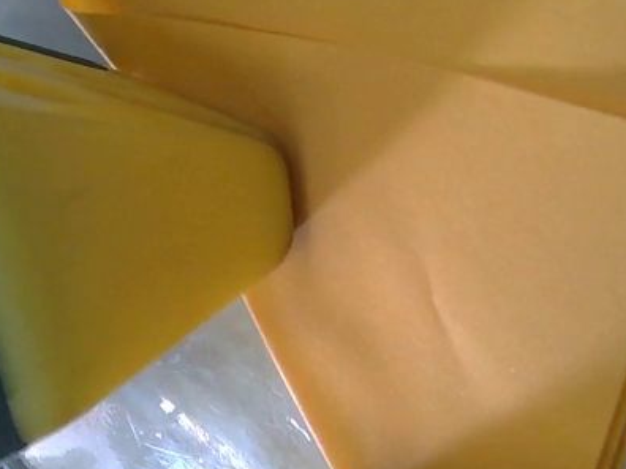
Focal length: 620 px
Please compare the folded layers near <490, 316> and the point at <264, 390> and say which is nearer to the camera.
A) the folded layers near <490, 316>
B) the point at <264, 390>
A
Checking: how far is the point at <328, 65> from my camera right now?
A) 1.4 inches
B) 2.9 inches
B
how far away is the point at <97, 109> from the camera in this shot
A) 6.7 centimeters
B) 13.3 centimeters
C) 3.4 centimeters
A
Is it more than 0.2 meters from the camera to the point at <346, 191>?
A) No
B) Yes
A
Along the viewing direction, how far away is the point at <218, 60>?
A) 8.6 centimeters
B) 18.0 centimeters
A
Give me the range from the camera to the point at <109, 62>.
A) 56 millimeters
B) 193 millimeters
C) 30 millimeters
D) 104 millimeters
D
